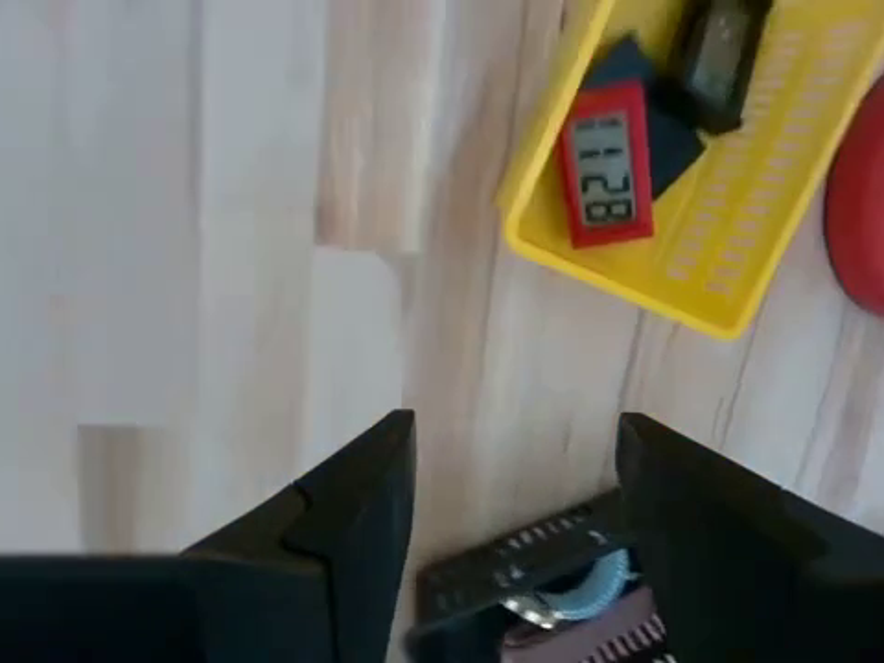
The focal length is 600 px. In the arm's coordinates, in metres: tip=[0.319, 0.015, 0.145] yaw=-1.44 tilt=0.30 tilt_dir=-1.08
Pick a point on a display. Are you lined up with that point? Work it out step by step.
Display: pixel (608, 175)
Where the gripper would land: (382, 290)
Error right in the image ≈ 0.089 m
Error up in the image ≈ 0.048 m
Image right, in the arm's axes = (cos(yaw), sin(yaw)) = (cos(-1.44), sin(-1.44)) = (0.130, -0.991)
Image up, in the arm's axes = (-sin(yaw), cos(yaw)) = (0.991, 0.130)
Move = error right * image right + error up * image up = 0.089 * (0.130, -0.991) + 0.048 * (0.991, 0.130) = (0.059, -0.082) m
Goal = tip + move = (0.319, 0.015) + (0.059, -0.082) = (0.378, -0.067) m
Length of the move = sqrt(0.059^2 + (-0.082)^2) = 0.101 m
Lined up (within 0.02 m)? 0.101 >= 0.02, so no
